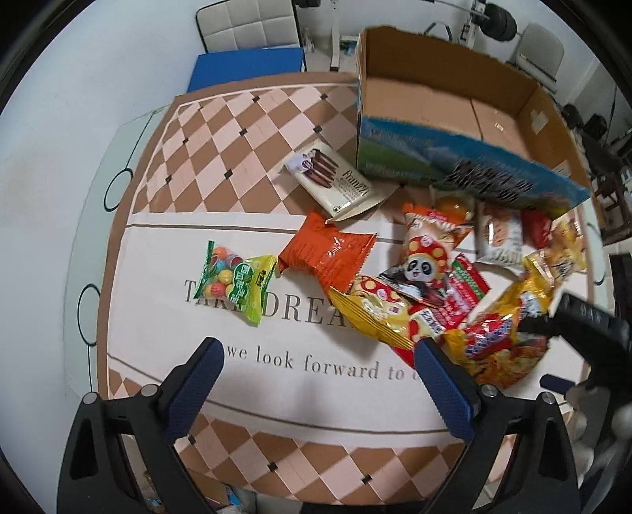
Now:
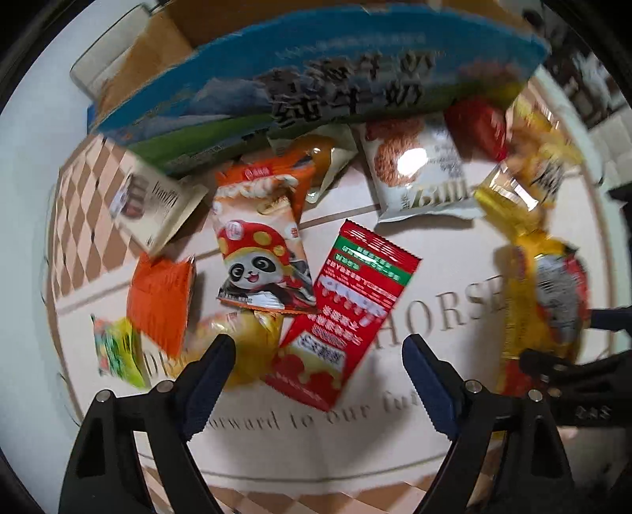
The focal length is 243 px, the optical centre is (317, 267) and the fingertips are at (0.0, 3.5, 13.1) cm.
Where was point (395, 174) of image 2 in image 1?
[492, 238]
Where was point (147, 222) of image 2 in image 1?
[335, 194]
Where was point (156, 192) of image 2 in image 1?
[347, 177]
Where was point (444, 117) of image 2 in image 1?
[521, 215]
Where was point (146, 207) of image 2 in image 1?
[335, 183]
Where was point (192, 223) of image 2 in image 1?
[364, 212]
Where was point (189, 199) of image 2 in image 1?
[370, 196]
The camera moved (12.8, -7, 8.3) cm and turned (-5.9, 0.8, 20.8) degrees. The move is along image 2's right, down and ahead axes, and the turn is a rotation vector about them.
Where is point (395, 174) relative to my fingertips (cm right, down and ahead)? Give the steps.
Match in image 1: (492, 238)
Lens distortion: too large to triangulate
Depth ~ 15.7 cm
Right of the camera ~ 5.6 cm
Down from the camera ~ -6.6 cm
Offset = (right, down, depth) - fingertips = (5.6, -6.6, 15.7) - (0.0, 3.5, 13.1) = (5.6, -10.1, 2.6) cm
Between the fingers? no
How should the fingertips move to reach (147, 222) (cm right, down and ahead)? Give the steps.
Match in image 1: (335, 194)
Lens distortion: too large to triangulate
Depth ~ 16.4 cm
Right of the camera ~ -14.2 cm
Down from the camera ~ -3.8 cm
Offset = (right, down, depth) - fingertips = (-14.2, -3.8, 16.4) - (0.0, 3.5, 13.1) = (-14.2, -7.3, 3.3) cm
Between the fingers? no
